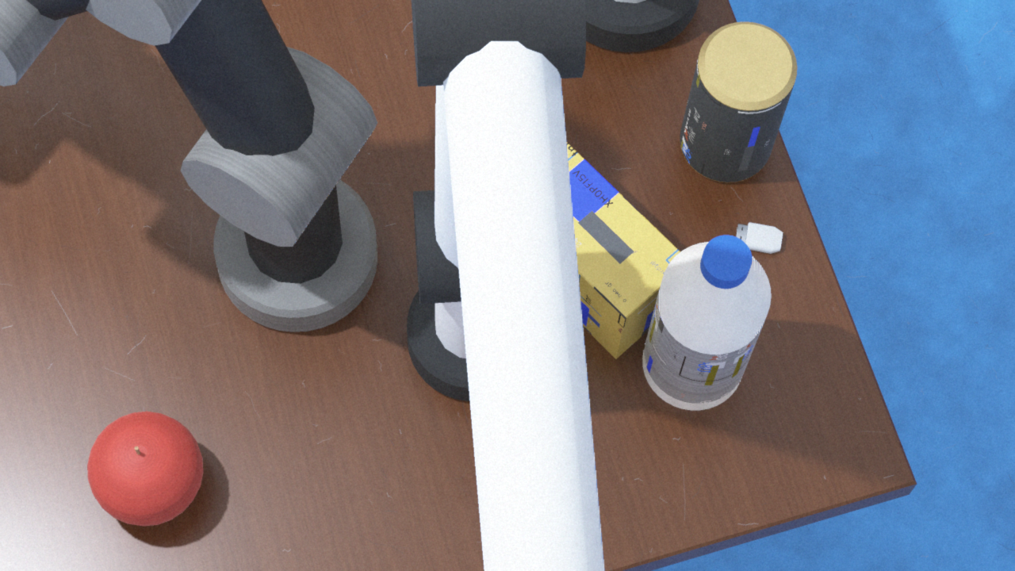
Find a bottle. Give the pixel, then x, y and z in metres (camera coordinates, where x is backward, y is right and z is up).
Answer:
[706,323], at (-1.304, 0.123, -0.023)

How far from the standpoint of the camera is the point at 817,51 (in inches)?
88.15

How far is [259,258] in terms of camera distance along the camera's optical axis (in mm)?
1401

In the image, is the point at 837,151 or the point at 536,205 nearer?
the point at 536,205

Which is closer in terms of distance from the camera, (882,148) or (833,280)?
(833,280)

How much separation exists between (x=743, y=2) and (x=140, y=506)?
112.8 cm

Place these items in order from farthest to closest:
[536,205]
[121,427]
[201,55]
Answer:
[121,427] → [201,55] → [536,205]

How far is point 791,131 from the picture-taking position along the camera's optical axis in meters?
2.203

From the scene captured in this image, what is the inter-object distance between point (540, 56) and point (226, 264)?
0.543m

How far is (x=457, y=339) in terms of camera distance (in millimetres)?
1376

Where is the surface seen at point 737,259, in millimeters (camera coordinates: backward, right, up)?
(-1273, 139, 16)

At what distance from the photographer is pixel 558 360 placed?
91.7 centimetres

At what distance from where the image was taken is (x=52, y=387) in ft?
4.678

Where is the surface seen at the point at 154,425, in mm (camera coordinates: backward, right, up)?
(-1352, -226, -90)

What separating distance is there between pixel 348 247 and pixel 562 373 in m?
0.536

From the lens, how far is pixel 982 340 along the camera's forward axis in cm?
212.3

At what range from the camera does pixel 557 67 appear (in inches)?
36.93

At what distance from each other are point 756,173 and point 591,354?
181 millimetres
